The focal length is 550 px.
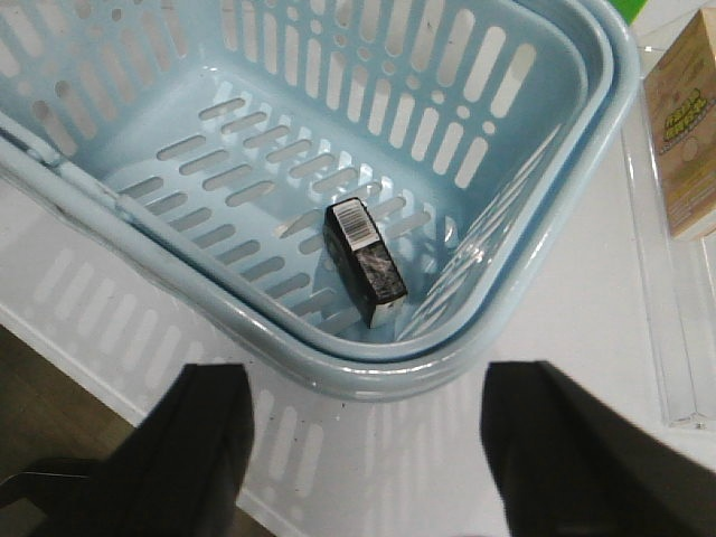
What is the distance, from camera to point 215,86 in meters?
0.444

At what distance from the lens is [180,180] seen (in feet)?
1.338

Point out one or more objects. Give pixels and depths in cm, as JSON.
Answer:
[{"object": "tissue", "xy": [365, 261], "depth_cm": 33.4}, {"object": "basket", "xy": [446, 368], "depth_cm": 18.6}]

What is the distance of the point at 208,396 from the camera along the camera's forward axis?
10.0 centimetres

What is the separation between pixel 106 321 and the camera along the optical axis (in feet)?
1.213

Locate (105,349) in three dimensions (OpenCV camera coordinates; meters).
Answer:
(-0.162, 0.061, 0.362)

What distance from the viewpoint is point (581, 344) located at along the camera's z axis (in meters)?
0.390

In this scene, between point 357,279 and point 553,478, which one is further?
point 357,279

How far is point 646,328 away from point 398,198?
201mm

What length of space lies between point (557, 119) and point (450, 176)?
12.1 centimetres

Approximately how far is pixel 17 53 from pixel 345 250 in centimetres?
21.5

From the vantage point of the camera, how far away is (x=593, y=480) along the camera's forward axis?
79 mm

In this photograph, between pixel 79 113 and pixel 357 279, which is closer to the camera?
pixel 357 279

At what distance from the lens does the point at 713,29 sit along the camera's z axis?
0.406 m

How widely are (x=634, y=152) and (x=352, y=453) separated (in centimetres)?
33.3

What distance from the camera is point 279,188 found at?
0.412 m

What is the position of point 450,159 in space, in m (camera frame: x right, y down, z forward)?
(0.067, -0.067, 0.386)
